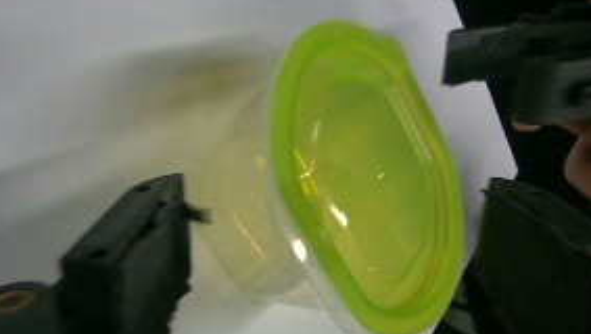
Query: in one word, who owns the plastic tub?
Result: unknown
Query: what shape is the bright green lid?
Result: it's a rounded, slightly stretched oval shape.
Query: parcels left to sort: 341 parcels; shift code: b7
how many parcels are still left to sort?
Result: there are 341 parcels left to sort.
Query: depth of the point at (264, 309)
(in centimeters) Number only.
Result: 17.5
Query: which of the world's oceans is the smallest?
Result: the arctic ocean
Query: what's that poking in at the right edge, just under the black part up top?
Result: it looks like the fingers of someone's hand.
